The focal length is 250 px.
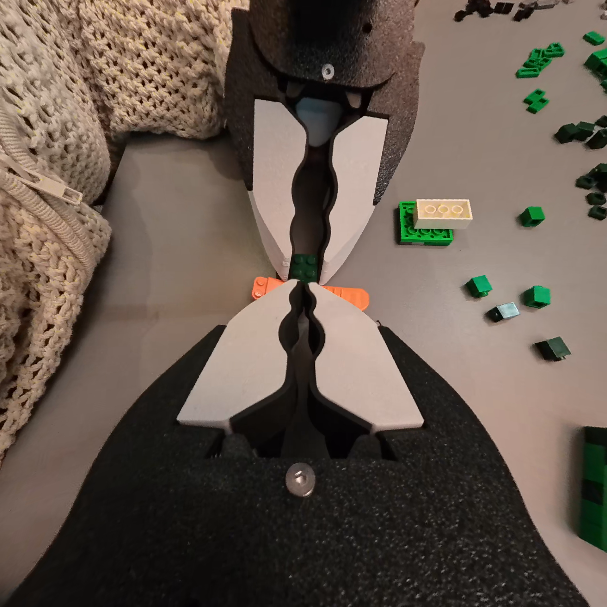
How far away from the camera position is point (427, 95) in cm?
22.7

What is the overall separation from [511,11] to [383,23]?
29.2 centimetres

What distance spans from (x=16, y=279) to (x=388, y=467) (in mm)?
178

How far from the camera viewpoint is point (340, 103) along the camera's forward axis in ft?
0.45

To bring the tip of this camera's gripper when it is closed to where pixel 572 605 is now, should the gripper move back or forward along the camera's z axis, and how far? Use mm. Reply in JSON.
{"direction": "back", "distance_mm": 104}

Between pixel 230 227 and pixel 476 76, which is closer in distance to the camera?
pixel 230 227

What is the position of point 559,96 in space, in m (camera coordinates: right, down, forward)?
(0.212, -0.171, 0.210)

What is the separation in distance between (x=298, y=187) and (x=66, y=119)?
0.472ft

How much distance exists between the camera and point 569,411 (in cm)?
12.9

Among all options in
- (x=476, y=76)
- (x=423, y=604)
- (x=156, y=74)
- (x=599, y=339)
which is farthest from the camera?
(x=476, y=76)

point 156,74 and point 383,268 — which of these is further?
point 156,74

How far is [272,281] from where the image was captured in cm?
16.0

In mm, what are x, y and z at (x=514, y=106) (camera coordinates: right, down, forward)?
(175, -163, 211)

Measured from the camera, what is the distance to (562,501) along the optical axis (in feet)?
0.38

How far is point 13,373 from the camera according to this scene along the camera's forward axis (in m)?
0.14

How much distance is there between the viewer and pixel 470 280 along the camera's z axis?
0.502 ft

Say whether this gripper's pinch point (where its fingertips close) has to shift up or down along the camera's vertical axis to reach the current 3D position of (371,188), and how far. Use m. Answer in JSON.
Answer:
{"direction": "up", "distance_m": 0.052}

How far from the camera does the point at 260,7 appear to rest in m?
0.11

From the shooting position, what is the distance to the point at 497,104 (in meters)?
0.21

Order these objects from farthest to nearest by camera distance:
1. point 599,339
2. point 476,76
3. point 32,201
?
point 476,76 → point 599,339 → point 32,201

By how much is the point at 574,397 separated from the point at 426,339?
0.07 m

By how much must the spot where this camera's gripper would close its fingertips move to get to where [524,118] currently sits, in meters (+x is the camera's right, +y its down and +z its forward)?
(0.178, -0.139, 0.062)

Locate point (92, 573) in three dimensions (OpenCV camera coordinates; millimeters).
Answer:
(-32, 41, 38)

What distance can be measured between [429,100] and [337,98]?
14.9cm

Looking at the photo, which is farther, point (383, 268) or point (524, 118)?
point (524, 118)

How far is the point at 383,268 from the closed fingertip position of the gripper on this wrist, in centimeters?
5.9

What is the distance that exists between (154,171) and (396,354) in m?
0.25
